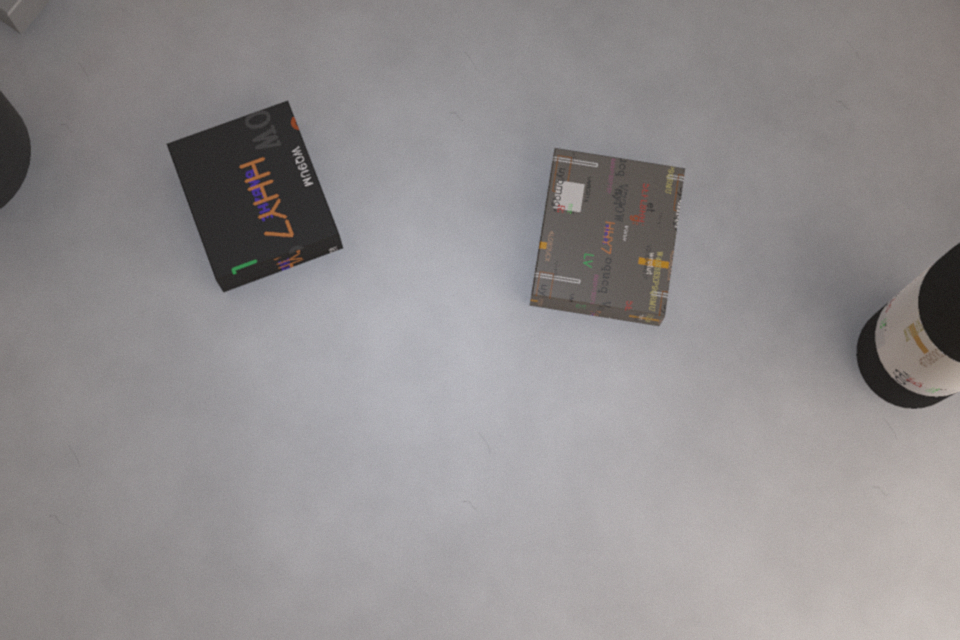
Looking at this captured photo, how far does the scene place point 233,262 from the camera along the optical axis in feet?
2.657

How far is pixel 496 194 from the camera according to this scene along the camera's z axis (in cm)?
85.0

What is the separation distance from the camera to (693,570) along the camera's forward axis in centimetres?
80.4

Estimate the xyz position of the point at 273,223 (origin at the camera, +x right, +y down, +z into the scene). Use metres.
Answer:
(-0.112, -0.052, 0.815)

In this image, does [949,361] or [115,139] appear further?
[115,139]

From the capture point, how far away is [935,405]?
2.709 ft

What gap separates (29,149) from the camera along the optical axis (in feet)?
2.784

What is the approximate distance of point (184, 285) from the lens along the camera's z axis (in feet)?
2.741

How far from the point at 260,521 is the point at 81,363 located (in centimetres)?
13.3

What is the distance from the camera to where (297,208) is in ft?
2.681

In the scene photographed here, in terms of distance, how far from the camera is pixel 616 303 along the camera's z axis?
81.0cm

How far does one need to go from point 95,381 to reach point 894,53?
49.2cm

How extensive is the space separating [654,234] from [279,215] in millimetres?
204

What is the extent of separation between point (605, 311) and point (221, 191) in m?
0.219

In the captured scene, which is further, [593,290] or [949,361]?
[593,290]

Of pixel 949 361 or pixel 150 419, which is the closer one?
pixel 949 361

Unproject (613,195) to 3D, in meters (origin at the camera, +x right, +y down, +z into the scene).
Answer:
(0.073, -0.068, 0.824)
